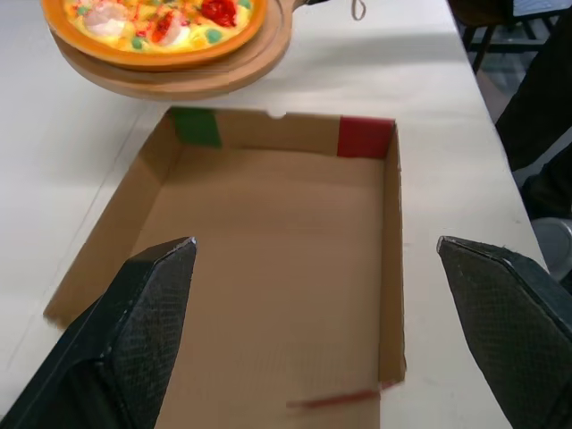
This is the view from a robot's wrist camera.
Range to the surface at (54, 366)? (Unit: cm) A rough figure will do.
Answer:
About 5 cm.
does the surface at (284, 158) sit closer to the lens than the surface at (311, 299) does
Answer:
No.
Estimate depth: the surface at (240, 386). (Unit: cm) A rough figure will do.
Answer:
About 23 cm.
Estimate how far from the lens the surface at (287, 376) is. (Unit: cm) A rough figure will do.
Answer:
About 23 cm.
Depth-wise, which is further back, the surface at (512, 373) or the surface at (230, 134)?
Answer:
The surface at (230, 134).
Judging from the image, how far is the surface at (287, 376) from the surface at (284, 158)? (Unit: cm) A rough figure will do.
Answer:
About 20 cm.
